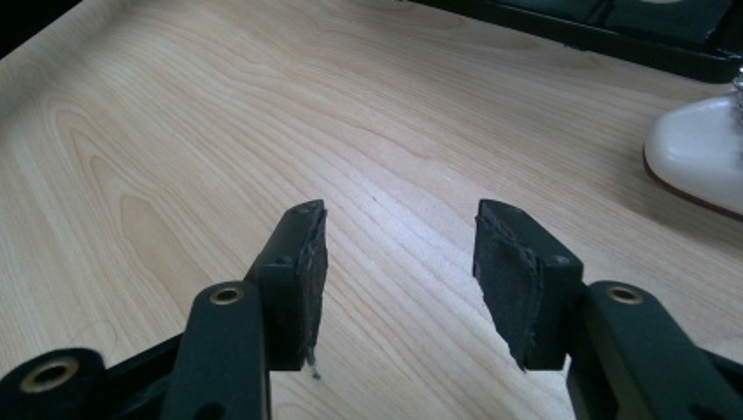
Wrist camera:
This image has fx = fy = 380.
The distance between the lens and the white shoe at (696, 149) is 130 mm.
